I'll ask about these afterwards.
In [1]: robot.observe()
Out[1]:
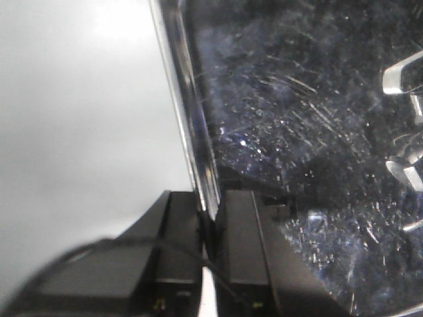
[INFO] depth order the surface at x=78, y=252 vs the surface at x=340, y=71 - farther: The surface at x=78, y=252.
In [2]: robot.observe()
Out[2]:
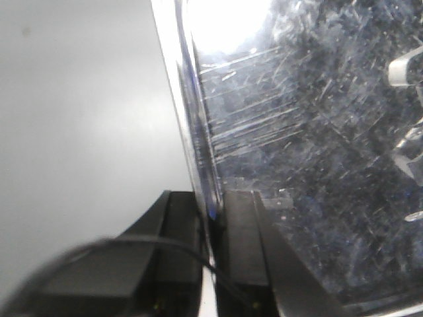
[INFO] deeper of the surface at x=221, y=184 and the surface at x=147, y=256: The surface at x=221, y=184.
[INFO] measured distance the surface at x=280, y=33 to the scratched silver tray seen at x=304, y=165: 71 millimeters.
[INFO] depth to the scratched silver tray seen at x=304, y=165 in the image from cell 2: 178 millimeters.
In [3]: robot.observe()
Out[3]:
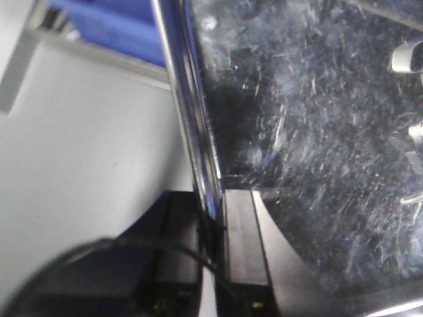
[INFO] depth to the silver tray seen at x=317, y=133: 162 millimeters.
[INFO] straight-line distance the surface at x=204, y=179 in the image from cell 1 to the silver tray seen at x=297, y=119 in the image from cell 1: 60 millimeters.
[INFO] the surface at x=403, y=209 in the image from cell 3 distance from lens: 170 millimeters.
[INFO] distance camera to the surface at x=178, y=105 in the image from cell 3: 117 millimeters.
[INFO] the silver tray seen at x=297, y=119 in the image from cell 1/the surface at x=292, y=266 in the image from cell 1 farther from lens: The silver tray seen at x=297, y=119 in the image from cell 1.
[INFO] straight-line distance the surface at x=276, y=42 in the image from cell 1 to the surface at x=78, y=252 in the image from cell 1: 212 millimeters.
